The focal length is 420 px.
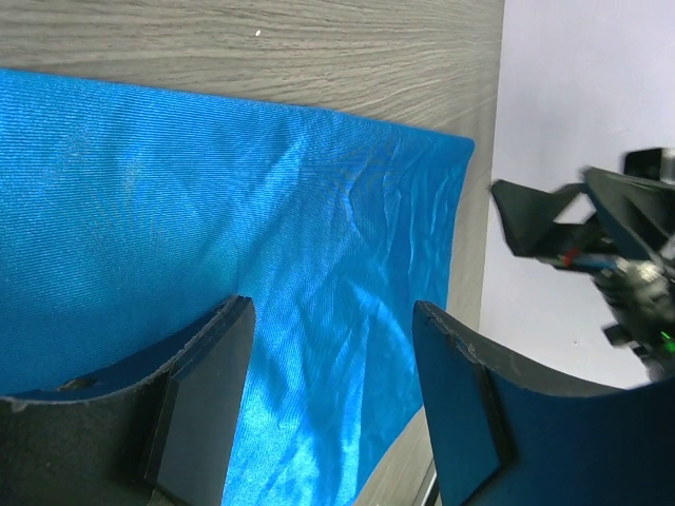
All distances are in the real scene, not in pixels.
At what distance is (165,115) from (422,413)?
1.239 feet

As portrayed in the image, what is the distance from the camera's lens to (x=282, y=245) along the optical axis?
0.17 meters

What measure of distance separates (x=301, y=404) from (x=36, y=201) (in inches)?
5.93

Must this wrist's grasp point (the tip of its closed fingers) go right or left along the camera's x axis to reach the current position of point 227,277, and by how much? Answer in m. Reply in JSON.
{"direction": "left", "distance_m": 0.036}

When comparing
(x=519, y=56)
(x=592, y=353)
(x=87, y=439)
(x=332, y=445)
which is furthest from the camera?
(x=592, y=353)

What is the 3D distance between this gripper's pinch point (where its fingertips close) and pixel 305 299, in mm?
46

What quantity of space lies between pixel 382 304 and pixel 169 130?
188 millimetres

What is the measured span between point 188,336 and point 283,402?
0.10 meters

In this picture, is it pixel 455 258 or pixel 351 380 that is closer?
pixel 351 380

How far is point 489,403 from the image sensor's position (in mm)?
76

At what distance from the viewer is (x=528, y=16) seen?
471mm

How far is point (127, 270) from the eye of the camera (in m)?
0.11

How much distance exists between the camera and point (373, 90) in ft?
0.72

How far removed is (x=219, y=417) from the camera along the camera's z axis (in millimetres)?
113

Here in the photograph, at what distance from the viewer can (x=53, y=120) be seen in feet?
0.30

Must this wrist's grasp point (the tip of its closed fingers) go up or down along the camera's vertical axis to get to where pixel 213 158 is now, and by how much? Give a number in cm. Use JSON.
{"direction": "up", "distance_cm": 4.9}

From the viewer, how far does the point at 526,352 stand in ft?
2.17

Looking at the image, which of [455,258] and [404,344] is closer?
[404,344]

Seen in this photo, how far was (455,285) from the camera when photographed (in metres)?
0.45

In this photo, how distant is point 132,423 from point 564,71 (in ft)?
1.83

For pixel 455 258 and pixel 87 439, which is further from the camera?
pixel 455 258

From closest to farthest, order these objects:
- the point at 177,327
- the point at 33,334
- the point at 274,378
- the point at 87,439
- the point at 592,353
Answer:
the point at 87,439, the point at 33,334, the point at 177,327, the point at 274,378, the point at 592,353

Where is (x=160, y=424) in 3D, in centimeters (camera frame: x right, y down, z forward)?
(-3.3, 3.1, 7.6)

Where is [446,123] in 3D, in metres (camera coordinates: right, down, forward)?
(0.088, -0.107, 0.335)

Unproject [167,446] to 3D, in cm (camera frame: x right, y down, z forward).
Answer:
(-3.3, 3.6, 7.8)

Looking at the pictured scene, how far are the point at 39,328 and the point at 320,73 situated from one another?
0.454ft

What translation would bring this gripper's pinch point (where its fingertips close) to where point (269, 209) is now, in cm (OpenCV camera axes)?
(-2.3, -3.6, 1.2)
